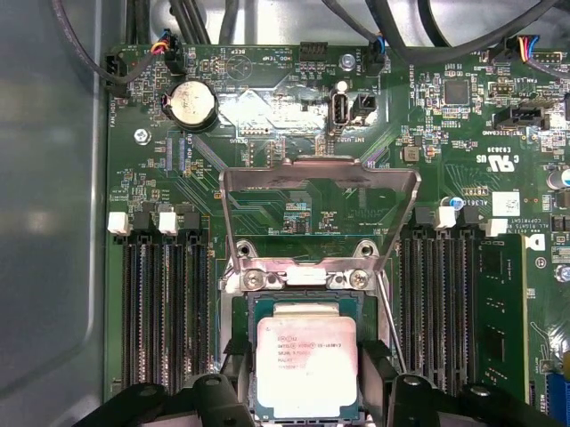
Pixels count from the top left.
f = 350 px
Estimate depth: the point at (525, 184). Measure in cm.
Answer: 16.5
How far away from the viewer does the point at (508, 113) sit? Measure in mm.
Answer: 156
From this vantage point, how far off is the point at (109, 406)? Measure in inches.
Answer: 3.6
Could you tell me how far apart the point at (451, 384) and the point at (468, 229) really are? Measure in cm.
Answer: 7.1
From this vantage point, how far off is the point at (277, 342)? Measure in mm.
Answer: 151
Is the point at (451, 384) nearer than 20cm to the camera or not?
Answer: Yes
